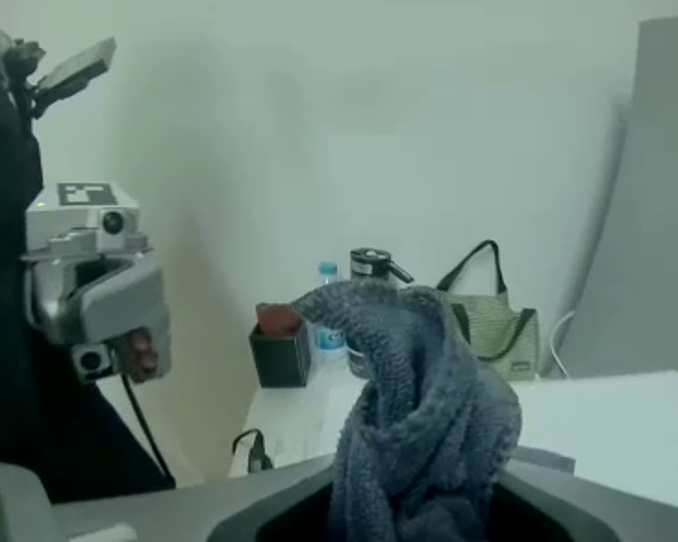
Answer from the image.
Input: What's the 3D distance the surface at (312, 269) to the surface at (263, 400)?
Output: The surface at (263, 400) lies at a distance from the surface at (312, 269) of about 0.265 metres.
Input: What's the camera depth reading for the surface at (601, 424)?
Output: The distance from the camera to the surface at (601, 424) is 0.101 metres.
Input: From the camera, how far is the surface at (312, 269)?
Output: The distance from the camera to the surface at (312, 269) comes out to 0.552 metres.
